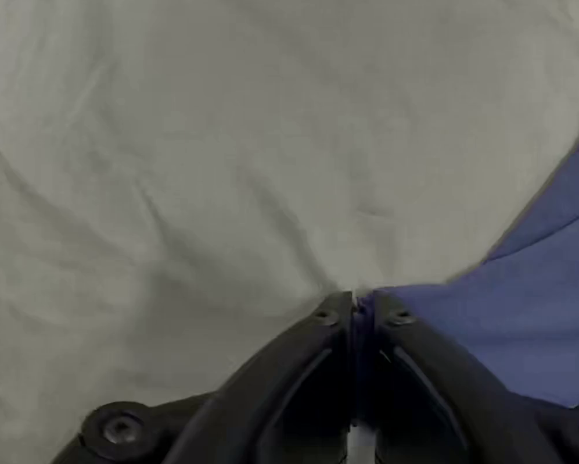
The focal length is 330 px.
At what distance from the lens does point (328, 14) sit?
0.152 m

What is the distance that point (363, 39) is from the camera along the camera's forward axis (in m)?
0.147

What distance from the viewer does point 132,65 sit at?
156mm

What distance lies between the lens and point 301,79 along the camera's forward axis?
14.7cm

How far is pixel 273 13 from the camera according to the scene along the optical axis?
155mm

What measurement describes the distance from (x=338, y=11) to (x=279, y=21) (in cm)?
3.4

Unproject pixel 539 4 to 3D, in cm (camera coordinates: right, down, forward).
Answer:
(17.1, -15.1, 14.3)

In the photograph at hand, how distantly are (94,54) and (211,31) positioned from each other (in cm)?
7.8

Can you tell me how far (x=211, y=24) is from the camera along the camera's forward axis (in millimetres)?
157

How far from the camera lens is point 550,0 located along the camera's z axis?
143 mm

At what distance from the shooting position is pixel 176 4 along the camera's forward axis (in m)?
0.165

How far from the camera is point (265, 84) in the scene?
148 millimetres

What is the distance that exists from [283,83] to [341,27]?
4.7cm

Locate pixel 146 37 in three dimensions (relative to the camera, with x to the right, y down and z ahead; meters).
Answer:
(-0.089, -0.105, 0.160)

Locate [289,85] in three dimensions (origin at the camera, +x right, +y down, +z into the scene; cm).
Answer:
(-0.2, -6.9, 14.7)

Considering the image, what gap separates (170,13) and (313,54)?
0.097 meters
